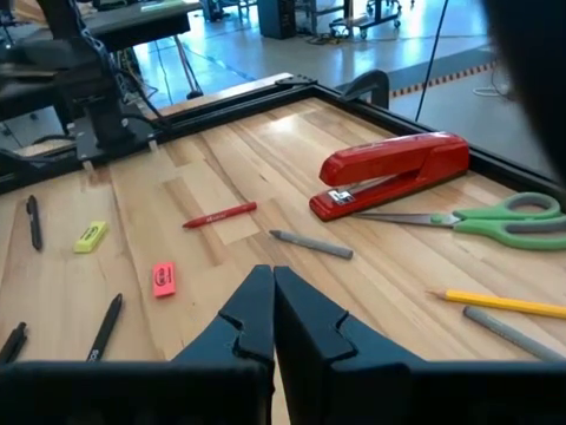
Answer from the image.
> If the red stapler at (396, 171) were shoved straight away from the yellow eraser at (91, 236), which way would it slide in the camera's view, right or left?
right
> For someone looking through this camera's viewfinder, is the pink eraser at (163, 280) on their left or right?
left
> If the image is split into two equal columns numbered 0 and 1 from the left, which holds the pink eraser at (163, 280), column 0 or column 1?
column 0
> Were the red stapler at (396, 171) swapped with the yellow eraser at (91, 236), would the red stapler at (396, 171) move toward the right side of the frame?
no
> Which is safer from a crop that removes the bottom part of the photo, the yellow eraser at (91, 236) or the yellow pencil at (519, 308)?
the yellow eraser
> Does the yellow pencil at (519, 308) appear somewhere other than right of the photo's centre?
no
